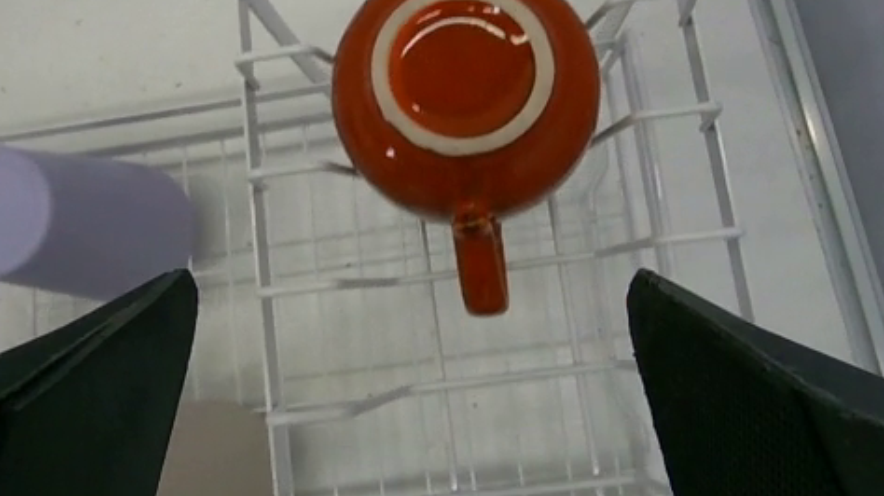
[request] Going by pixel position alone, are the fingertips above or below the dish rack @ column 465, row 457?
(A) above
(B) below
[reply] A
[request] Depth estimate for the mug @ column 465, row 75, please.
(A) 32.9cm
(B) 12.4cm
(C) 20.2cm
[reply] C
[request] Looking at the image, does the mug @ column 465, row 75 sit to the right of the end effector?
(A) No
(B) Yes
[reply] B
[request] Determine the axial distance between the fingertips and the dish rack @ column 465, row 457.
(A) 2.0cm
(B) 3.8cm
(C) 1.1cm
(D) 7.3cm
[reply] D
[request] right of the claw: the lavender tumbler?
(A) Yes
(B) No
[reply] B
